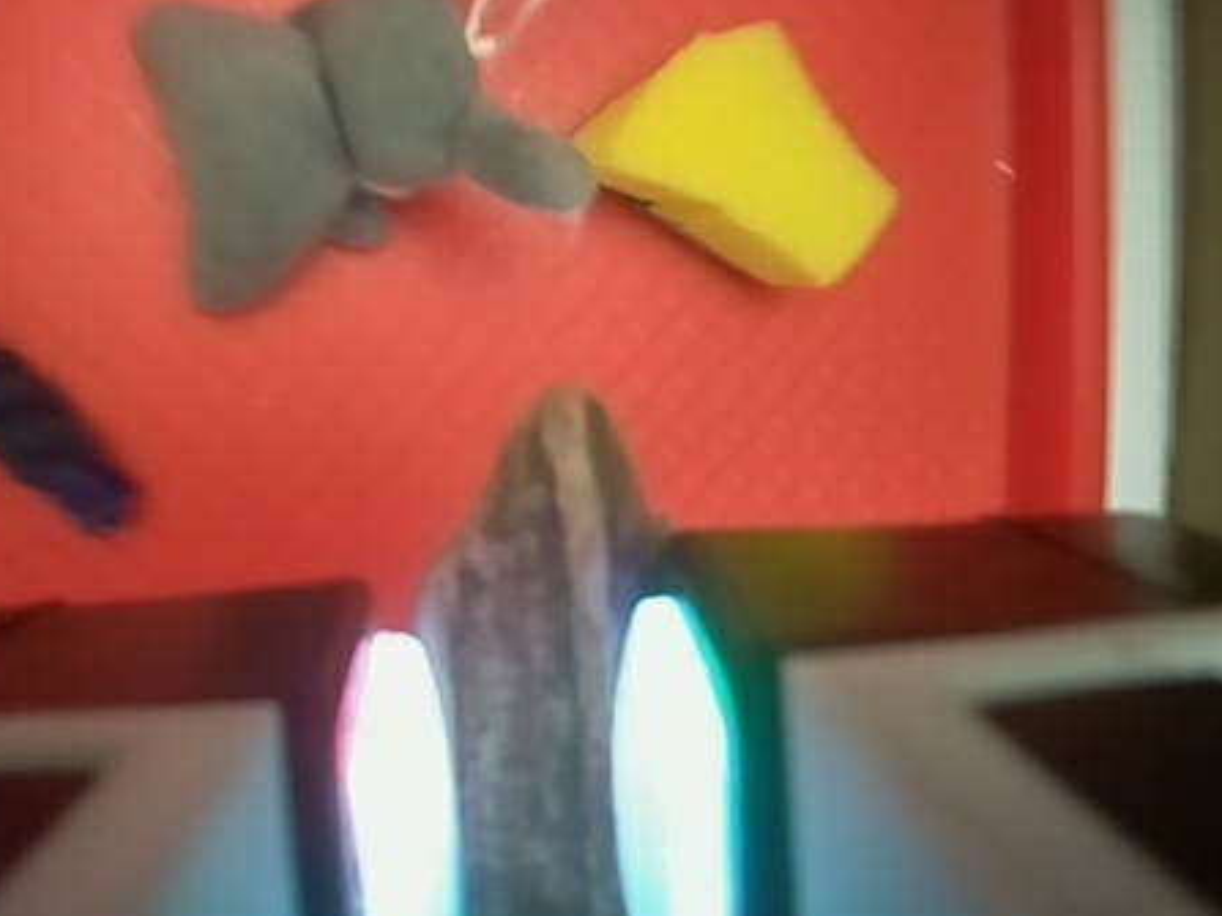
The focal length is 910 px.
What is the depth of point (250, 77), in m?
0.149
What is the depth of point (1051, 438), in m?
0.215
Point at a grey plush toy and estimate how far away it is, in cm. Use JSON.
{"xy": [345, 105], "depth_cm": 15.0}
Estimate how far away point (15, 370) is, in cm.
16.5
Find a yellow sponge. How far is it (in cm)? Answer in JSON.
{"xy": [723, 143], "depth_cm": 17.5}
